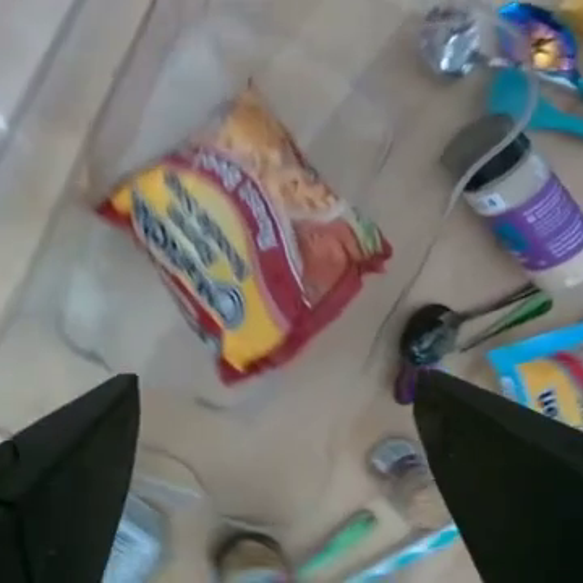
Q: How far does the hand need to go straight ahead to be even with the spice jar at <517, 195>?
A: About 21.0 cm along the axis.
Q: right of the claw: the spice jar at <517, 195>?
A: Yes
